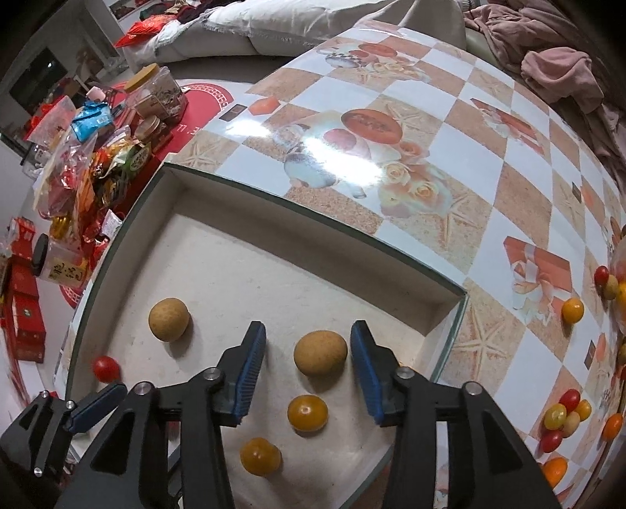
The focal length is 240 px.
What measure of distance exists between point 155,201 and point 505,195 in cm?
27.7

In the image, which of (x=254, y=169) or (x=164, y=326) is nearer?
(x=164, y=326)

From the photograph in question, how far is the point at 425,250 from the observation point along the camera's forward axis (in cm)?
13.9

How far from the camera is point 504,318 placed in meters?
0.119

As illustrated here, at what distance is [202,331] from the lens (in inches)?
5.47

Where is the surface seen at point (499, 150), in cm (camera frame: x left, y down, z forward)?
(-17.8, -10.8, 15.0)

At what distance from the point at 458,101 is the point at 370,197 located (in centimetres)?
17.5

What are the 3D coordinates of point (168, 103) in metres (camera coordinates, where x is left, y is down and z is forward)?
(0.373, -0.438, 0.454)

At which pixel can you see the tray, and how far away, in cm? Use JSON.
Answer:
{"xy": [250, 204], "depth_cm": 13.9}

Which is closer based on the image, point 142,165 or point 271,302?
point 271,302

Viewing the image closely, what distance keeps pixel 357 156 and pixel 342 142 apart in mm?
19

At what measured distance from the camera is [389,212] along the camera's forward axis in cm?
14.8

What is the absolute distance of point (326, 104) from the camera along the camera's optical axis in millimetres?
183

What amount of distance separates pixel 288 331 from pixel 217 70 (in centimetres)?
177.2

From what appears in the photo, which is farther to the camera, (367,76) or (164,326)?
(367,76)

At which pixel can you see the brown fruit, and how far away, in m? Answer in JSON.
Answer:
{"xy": [320, 353], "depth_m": 0.105}

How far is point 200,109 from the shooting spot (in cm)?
50.7

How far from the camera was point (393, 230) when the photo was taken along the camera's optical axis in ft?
0.476

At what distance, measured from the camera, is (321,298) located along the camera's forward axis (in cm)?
13.7
